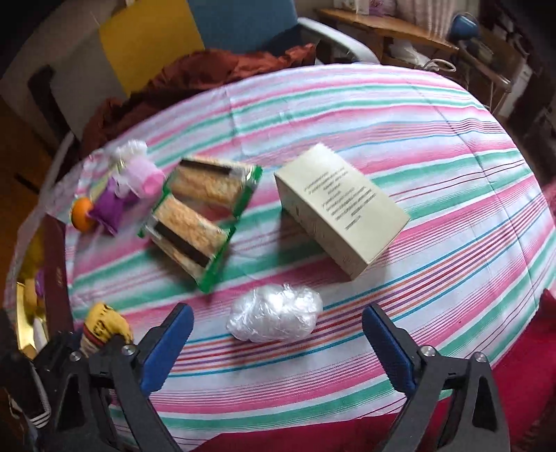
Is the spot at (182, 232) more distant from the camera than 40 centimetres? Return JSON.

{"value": false}

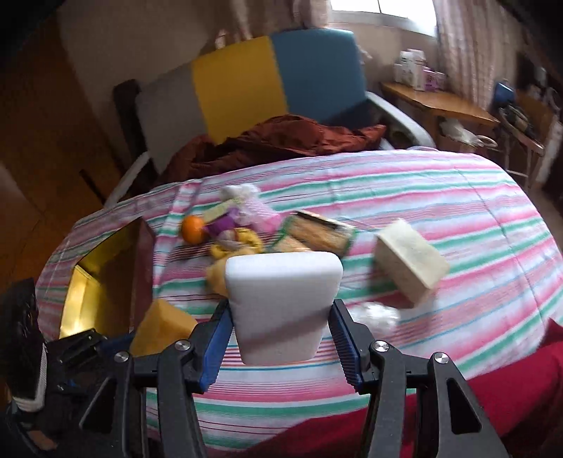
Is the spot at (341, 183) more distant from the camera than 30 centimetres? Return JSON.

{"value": true}

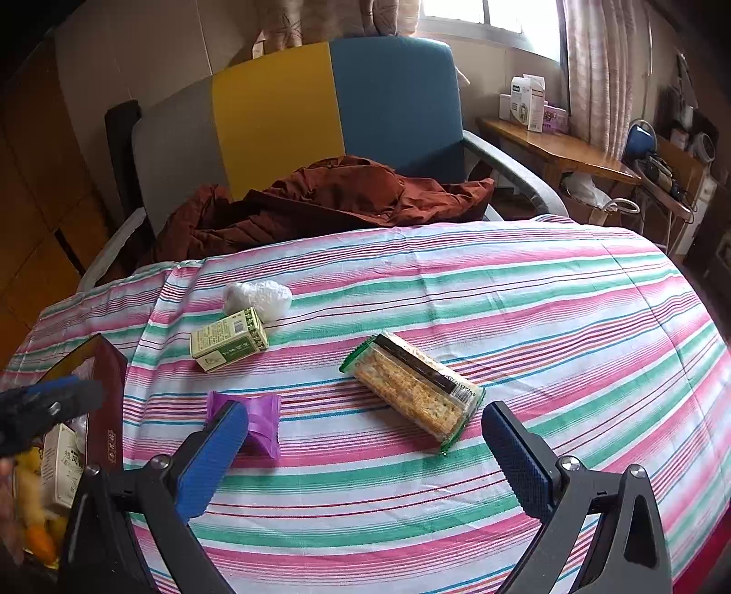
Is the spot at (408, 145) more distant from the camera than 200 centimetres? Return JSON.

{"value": false}

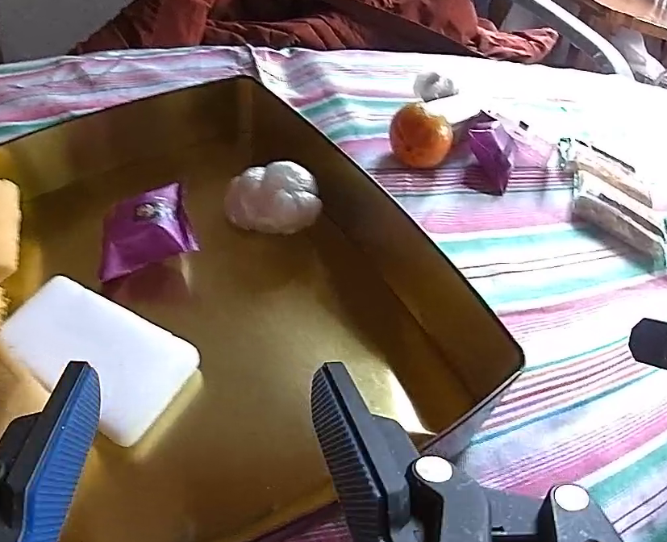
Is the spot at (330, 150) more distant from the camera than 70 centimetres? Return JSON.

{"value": false}

